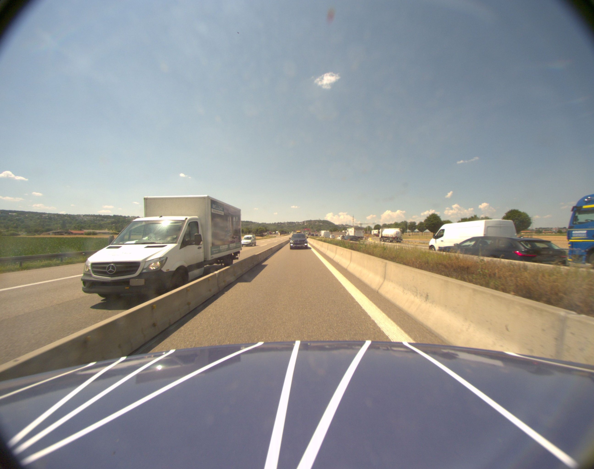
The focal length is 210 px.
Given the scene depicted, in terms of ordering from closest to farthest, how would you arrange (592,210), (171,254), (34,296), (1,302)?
(171,254), (1,302), (34,296), (592,210)

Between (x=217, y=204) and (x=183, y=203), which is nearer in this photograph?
(x=183, y=203)

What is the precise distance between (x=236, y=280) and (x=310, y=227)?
70.5 m

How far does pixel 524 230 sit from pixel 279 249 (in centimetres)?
1863

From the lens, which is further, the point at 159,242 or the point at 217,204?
the point at 217,204

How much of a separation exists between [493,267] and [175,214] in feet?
31.5

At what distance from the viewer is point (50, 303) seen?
5.70m

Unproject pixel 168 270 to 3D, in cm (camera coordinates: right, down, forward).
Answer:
(-324, 84, 522)

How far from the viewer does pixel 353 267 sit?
810 cm

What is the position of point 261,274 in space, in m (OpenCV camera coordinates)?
(-1.56, 1.63, 8.96)

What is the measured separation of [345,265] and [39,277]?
1412cm

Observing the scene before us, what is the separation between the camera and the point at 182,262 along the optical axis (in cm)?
579

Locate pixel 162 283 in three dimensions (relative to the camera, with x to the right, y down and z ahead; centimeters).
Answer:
(-327, 112, 503)

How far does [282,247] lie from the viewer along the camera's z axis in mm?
26458

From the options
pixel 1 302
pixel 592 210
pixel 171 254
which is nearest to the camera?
pixel 171 254

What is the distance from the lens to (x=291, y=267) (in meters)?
10.8

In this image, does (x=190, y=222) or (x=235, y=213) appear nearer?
(x=190, y=222)

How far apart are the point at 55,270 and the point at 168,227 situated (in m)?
11.9

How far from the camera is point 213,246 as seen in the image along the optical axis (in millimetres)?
7541

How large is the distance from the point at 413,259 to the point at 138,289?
7.26m

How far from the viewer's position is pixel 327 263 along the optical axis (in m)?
11.9

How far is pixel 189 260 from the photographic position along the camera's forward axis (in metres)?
6.17

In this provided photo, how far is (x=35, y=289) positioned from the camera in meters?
7.34
